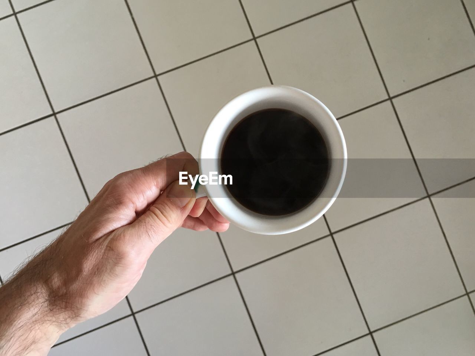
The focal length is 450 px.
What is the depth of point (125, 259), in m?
0.291
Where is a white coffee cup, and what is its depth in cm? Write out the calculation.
Pixel: (261, 104)
Edge pixels: (248, 230), (295, 88)
Size in the image = √((295 - 248)² + (230 - 88)²) = 150 px
True size ≈ 9.0 cm
Depth = focal length × true size / size in the image = 450 × 9.0 / 150 = 27.0 cm
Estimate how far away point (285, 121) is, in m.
0.297
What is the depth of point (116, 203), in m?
0.301
